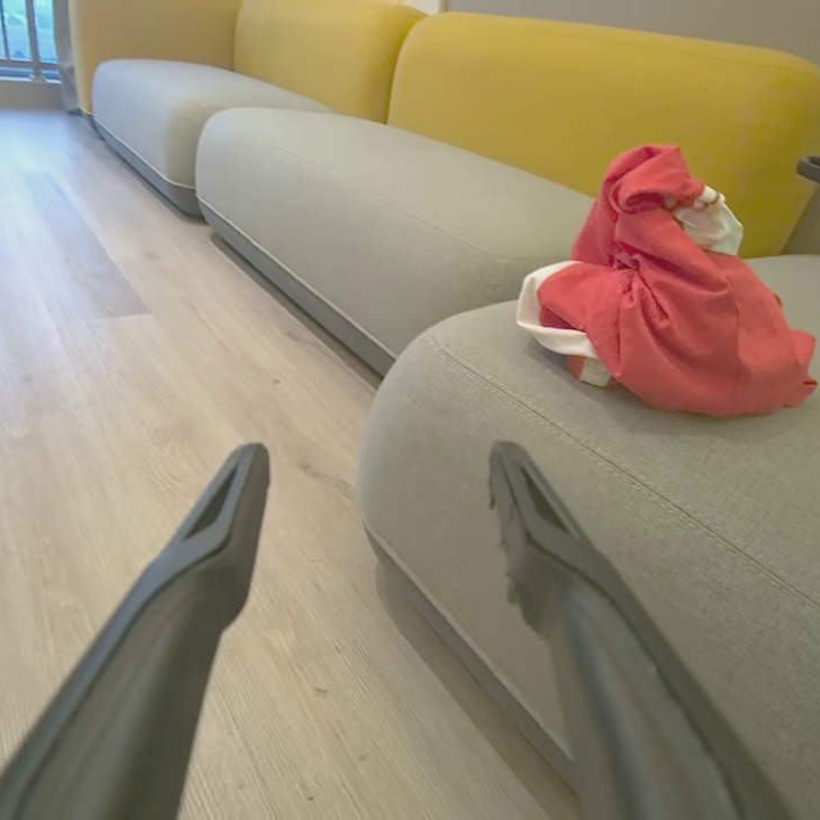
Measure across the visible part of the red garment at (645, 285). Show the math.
True span: about 18.5 cm
Edges: (592, 210), (737, 414)
Span in pixels = sqrt((737 - 592)^2 + (414 - 210)^2) = 250 px
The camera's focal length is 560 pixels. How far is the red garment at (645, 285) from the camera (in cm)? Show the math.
Depth = focal length * true span / span in pixels = 560 * 18.5 / 250 = 41.4 cm
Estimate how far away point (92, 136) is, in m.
2.48
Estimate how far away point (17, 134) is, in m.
2.31
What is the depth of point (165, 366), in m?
1.02
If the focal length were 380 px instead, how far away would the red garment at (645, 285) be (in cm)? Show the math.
Depth = focal length * true span / span in pixels = 380 * 18.5 / 250 = 28.1 cm
